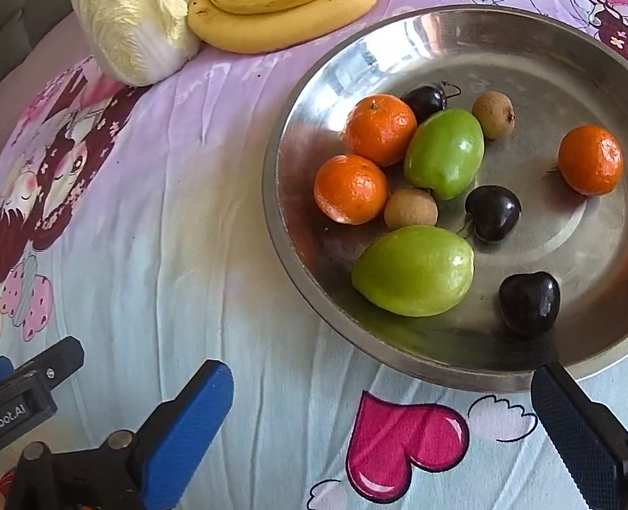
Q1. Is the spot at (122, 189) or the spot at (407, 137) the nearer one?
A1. the spot at (407, 137)

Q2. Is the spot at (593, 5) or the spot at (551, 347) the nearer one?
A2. the spot at (551, 347)

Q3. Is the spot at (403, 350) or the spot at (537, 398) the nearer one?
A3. the spot at (537, 398)

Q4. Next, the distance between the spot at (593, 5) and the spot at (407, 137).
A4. roughly 25.8cm

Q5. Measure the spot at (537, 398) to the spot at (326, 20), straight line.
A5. roughly 30.3cm

